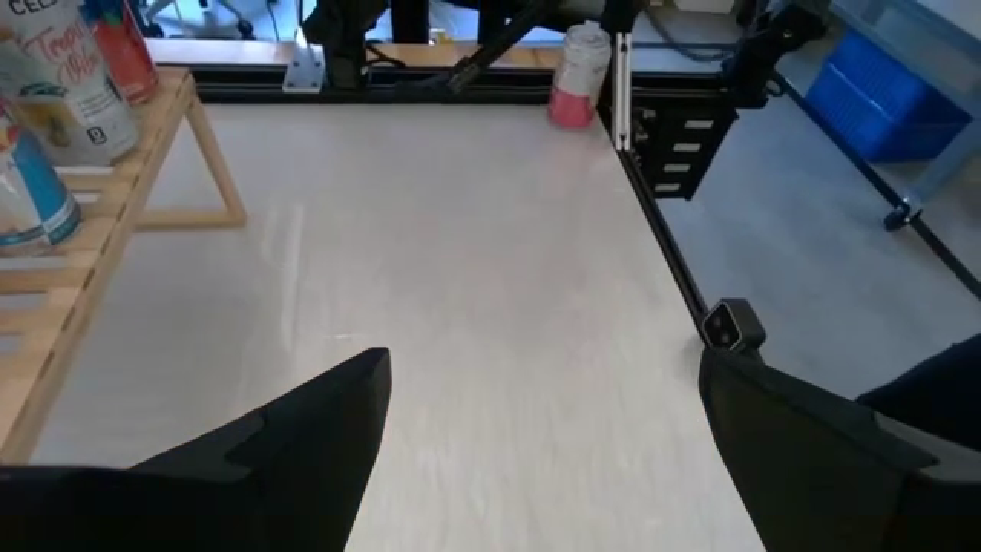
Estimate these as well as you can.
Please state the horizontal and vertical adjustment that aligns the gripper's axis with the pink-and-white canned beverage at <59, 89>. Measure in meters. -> Left by 0.260 m, then up by 0.062 m.
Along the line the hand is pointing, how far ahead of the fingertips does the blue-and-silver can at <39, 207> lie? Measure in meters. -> 0.163 m.
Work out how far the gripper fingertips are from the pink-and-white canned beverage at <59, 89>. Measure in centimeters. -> 33.5 cm.
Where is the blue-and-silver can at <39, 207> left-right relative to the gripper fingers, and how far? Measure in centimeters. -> Left by 25.5 cm.
